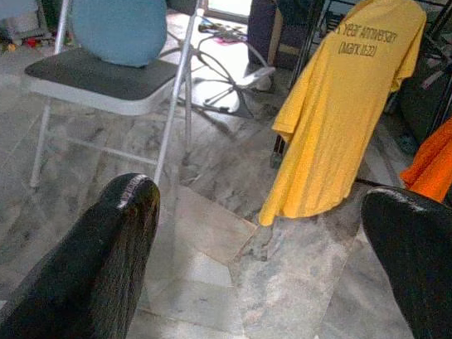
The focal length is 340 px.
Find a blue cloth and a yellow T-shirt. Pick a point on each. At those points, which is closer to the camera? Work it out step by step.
Blue cloth: at (118, 18), depth ≈ 94.0 cm
Yellow T-shirt: at (328, 118), depth ≈ 82.0 cm
Compare the depths: 82.0 < 94.0
Closer to the camera: yellow T-shirt
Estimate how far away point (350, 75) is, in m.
0.780
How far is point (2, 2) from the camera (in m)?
0.416
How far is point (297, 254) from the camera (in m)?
1.086
